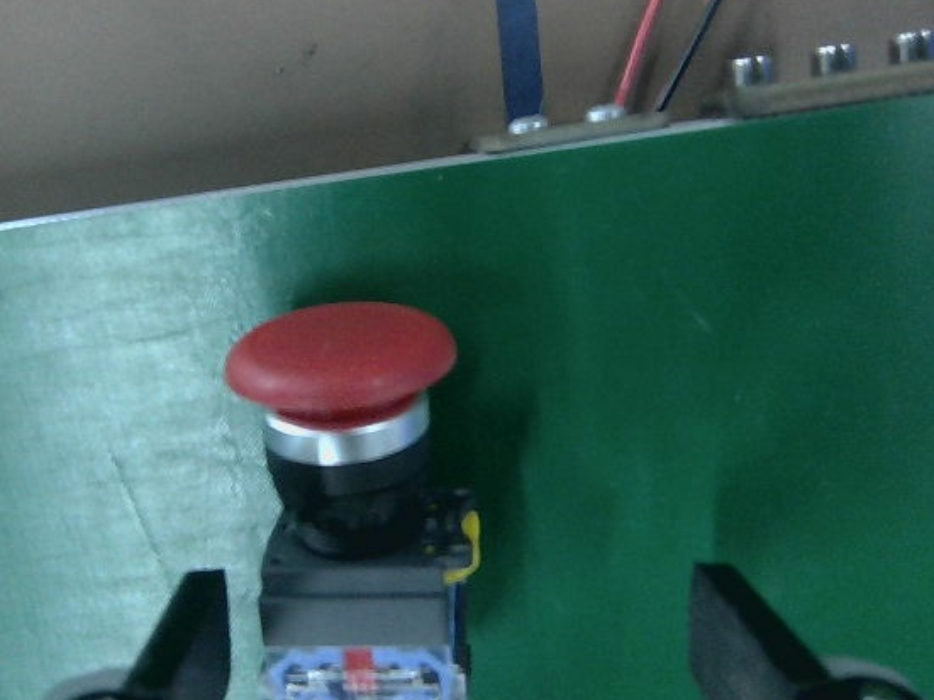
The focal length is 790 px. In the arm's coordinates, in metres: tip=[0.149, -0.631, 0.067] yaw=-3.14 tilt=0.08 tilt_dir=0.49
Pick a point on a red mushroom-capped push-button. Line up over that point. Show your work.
Red mushroom-capped push-button: at (331, 366)
Spot straight below the gripper: (454, 587)
Offset right in the picture: about -0.020 m
Offset up in the picture: about 0.051 m
Picture right, in the arm's axes = (cos(yaw), sin(yaw)) = (cos(-3.14), sin(-3.14)) = (-1.000, -0.002)
Picture up, in the arm's axes = (-sin(yaw), cos(yaw)) = (0.002, -1.000)
Move = offset right * picture right + offset up * picture up = -0.020 * (-1.000, -0.002) + 0.051 * (0.002, -1.000) = (0.020, -0.051) m
Goal = tip + move = (0.149, -0.631) + (0.020, -0.051) = (0.169, -0.682) m
Length of the move = sqrt(0.020^2 + (-0.051)^2) = 0.055 m
Lined up before the move (within 0.02 m)? 0.055 >= 0.02, so no
